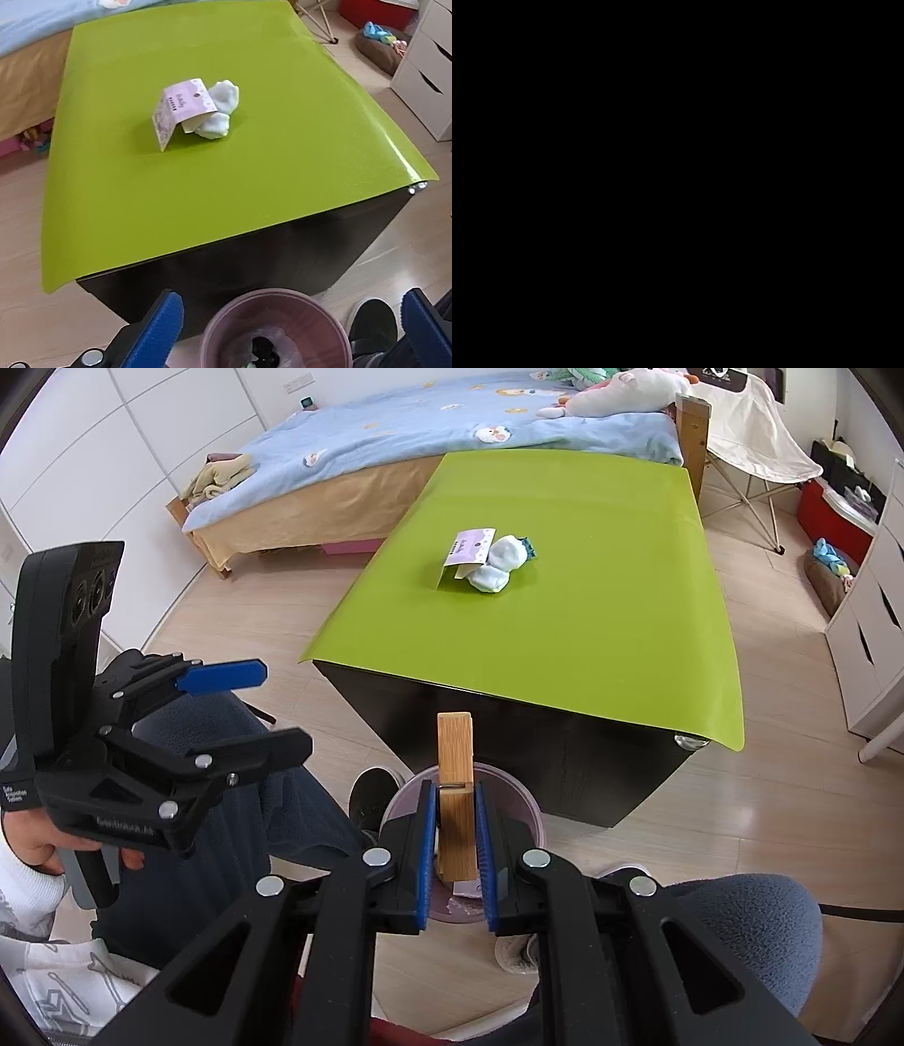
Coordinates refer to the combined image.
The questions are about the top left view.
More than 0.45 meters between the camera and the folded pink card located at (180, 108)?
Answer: no
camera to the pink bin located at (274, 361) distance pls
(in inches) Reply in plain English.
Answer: In this image, the depth of the pink bin located at (274, 361) is roughly 19 inches.
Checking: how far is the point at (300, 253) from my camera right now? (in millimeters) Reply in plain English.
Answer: The depth of the point at (300, 253) is 357 millimeters.
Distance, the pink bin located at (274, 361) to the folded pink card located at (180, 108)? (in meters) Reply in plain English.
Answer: A string stretched from the pink bin located at (274, 361) to the folded pink card located at (180, 108) would measure 0.46 meters.
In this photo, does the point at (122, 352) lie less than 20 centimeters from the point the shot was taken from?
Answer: yes
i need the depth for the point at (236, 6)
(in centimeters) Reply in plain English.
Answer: Looking through the camera, the point at (236, 6) is about 60 centimeters away.
